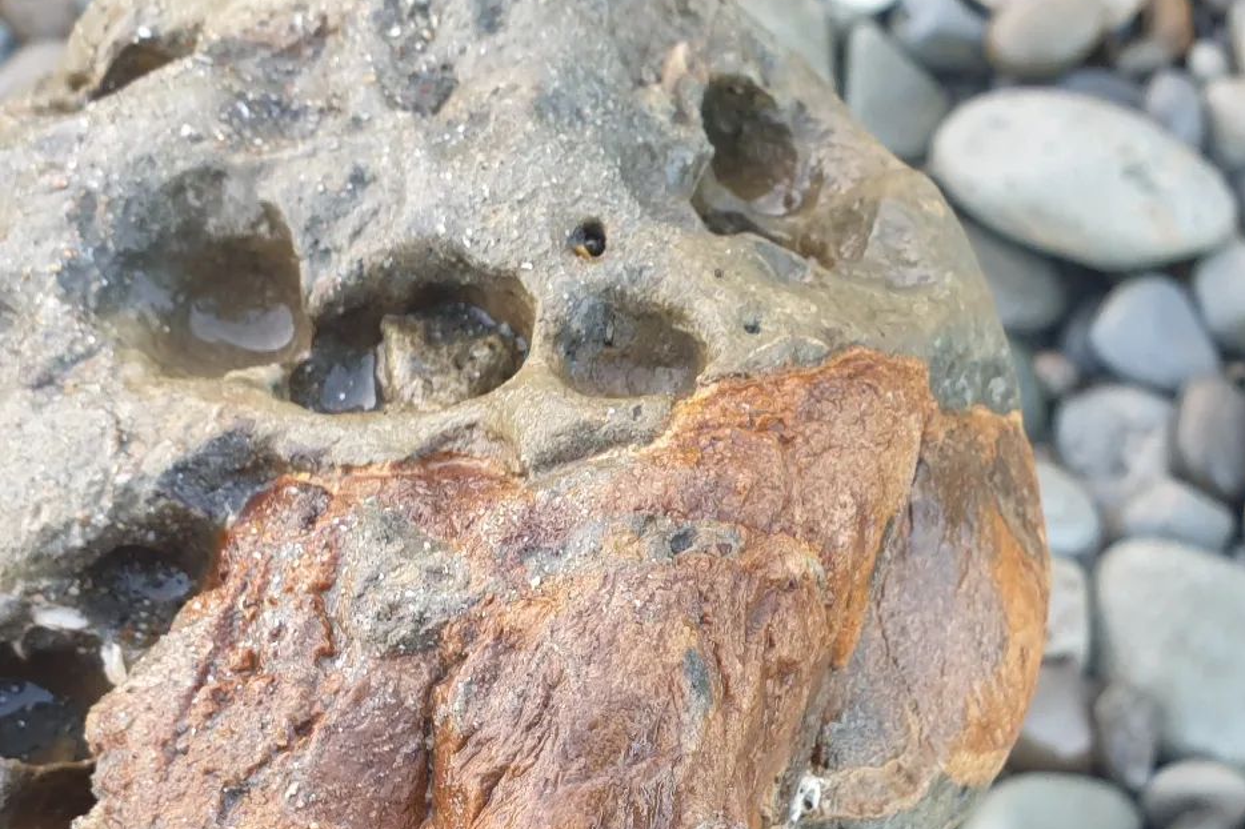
Query: Tell me the distance from the viewpoint to the orange-brown bone fragment located at 579,673.
Result: 26.1cm
Query: Measure how much further back the flat gray stone located at 1080,179 is relative to the surface at 437,736.
Result: 17.3cm
Query: Report the depth value at the surface at 188,244.
Result: 29.3cm
Query: The surface at 443,159 or the surface at 1172,785: which one is farther away from the camera?
Result: the surface at 1172,785
Query: Please give distance of the orange-brown bone fragment located at 579,673 from the flat gray stone located at 1080,179.
Result: 21.5cm
Query: How far is the surface at 437,736 away from the surface at 1172,785?
Result: 19.1cm
Query: How much is the distance from the surface at 443,159 to the surface at 188,244?
Result: 3.6cm
